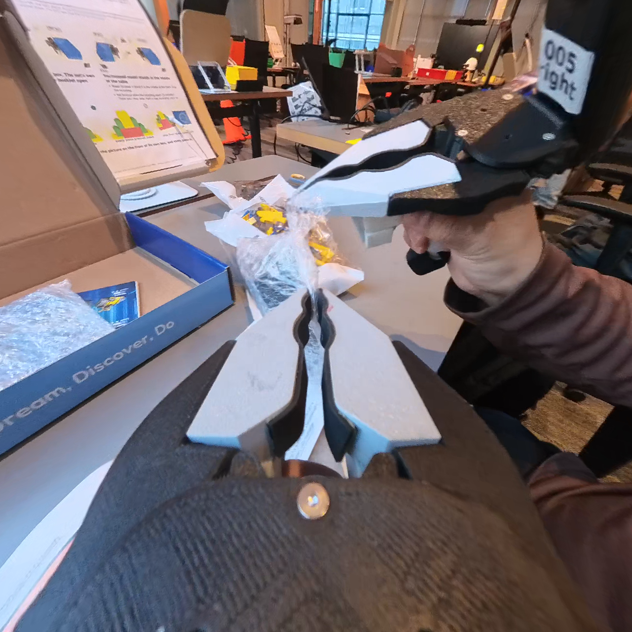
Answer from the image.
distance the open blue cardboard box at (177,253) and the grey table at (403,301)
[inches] 12.9 inches
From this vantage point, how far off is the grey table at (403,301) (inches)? 15.3 inches
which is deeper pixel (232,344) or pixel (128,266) pixel (128,266)
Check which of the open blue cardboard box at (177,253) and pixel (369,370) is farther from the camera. the open blue cardboard box at (177,253)
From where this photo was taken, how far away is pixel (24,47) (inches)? 11.9 inches
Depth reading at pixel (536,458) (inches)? 11.8 inches
